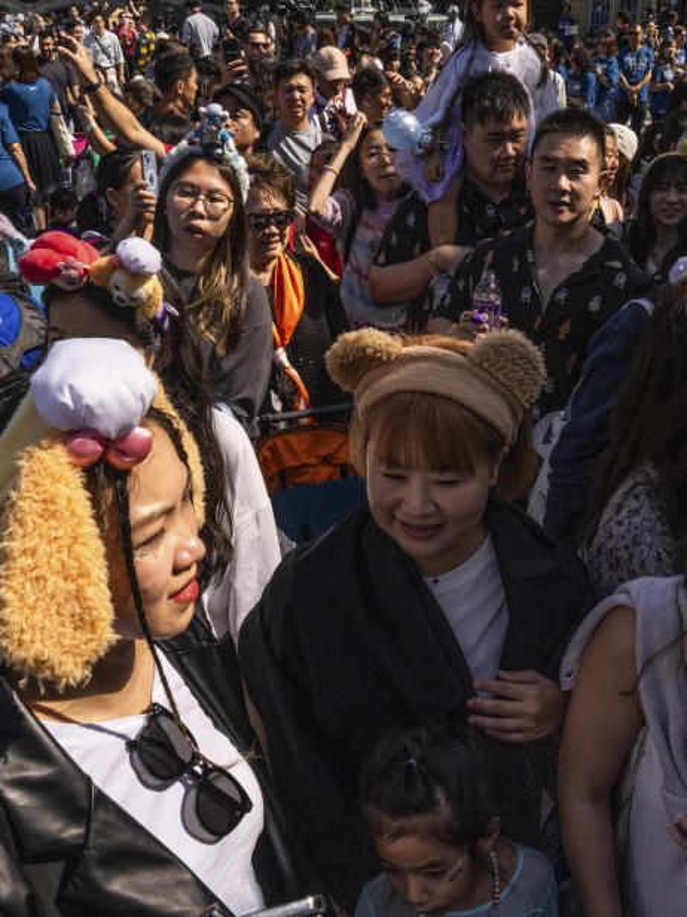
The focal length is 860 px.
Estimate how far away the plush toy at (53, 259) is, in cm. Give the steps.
Endpoints: (21, 277), (95, 248)
Physical size ≈ 22.6 cm
Size in pixels = sqrt((95 - 21)^2 + (277 - 248)^2) = 79 px
Depth = focal length * physical size / size in pixels = 860 * 22.6 / 79 = 246.0 cm
